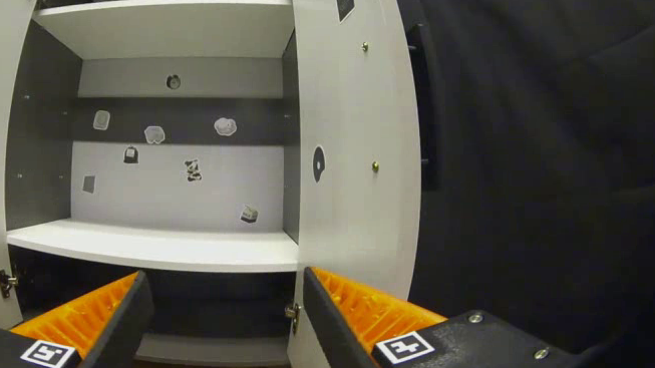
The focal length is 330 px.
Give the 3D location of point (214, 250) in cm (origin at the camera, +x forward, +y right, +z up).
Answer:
(51.0, -18.1, -13.2)

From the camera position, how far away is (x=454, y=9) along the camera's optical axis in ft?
3.444

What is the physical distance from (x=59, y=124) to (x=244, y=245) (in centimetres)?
50.1

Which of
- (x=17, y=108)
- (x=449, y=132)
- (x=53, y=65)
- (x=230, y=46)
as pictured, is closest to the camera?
(x=17, y=108)

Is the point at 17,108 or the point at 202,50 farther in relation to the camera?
the point at 202,50

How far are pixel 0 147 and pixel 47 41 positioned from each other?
0.289 metres

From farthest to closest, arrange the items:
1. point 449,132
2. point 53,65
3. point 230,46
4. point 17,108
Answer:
point 449,132 → point 230,46 → point 53,65 → point 17,108

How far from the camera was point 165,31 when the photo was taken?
518mm

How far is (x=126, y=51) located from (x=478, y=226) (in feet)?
4.036

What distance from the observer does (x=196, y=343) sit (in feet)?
1.714

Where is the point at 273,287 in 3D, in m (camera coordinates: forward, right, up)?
(0.791, -0.119, -0.306)

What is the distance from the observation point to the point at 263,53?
70.5 cm

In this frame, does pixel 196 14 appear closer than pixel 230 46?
Yes

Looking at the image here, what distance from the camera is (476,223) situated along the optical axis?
1055 millimetres

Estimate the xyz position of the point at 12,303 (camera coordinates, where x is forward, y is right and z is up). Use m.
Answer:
(0.339, -0.519, -0.303)

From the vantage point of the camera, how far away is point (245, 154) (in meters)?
0.725

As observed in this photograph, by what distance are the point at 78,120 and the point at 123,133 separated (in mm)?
131

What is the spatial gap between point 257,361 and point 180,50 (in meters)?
0.772

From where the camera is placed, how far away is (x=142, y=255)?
16.56 inches

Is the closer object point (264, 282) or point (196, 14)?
point (196, 14)

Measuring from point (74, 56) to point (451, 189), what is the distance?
1271 mm

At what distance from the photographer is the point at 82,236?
45.5 centimetres

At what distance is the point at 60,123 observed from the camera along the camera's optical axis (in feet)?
1.675
